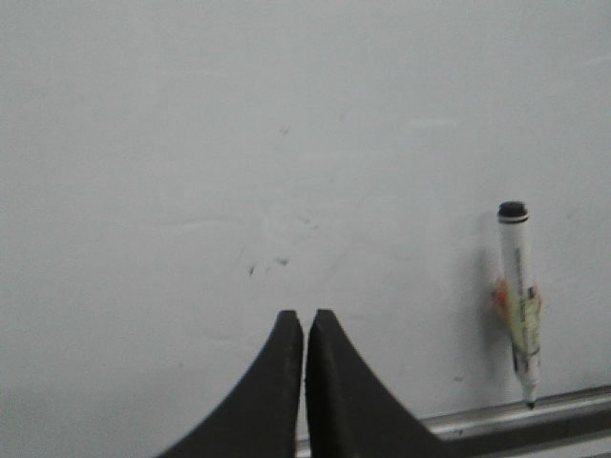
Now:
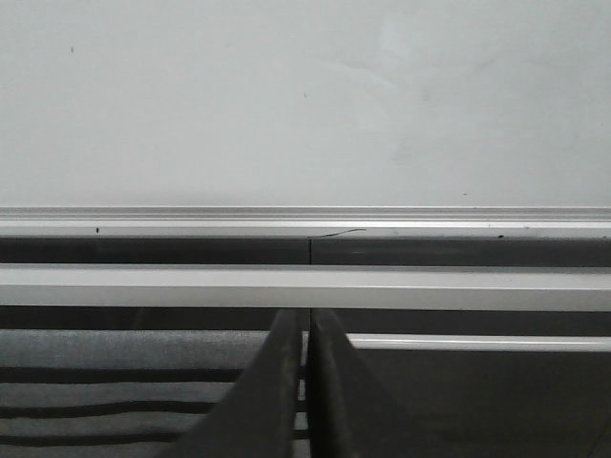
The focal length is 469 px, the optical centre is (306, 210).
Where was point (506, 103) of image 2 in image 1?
hidden
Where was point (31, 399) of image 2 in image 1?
out of view
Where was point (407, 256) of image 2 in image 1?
out of view
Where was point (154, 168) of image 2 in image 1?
out of view
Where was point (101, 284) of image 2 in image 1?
out of view
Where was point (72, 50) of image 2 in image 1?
out of view
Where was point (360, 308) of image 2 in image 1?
out of view
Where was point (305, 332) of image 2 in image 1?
on the gripper
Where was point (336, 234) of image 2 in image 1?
out of view
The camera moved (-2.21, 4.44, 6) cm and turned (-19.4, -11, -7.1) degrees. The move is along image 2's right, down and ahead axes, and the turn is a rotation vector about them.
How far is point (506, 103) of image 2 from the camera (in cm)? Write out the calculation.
Same point in image 1: hidden, so can't triangulate
Depth ≈ 20.4 cm
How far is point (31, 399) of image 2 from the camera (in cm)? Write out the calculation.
Same point in image 1: out of view, so can't triangulate
Depth ≈ 32.1 cm
